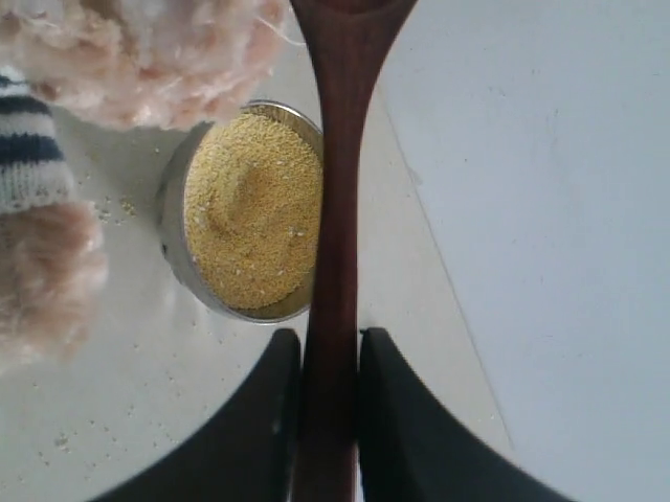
Q1. Point to the wooden spoon, then give the depth in mm.
A1. column 338, row 157, 107mm

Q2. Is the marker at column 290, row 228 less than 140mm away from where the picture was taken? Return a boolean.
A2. Not visible.

Q3. Find the millet. Give the pixel, then the depth in mm.
A3. column 251, row 214, 343mm

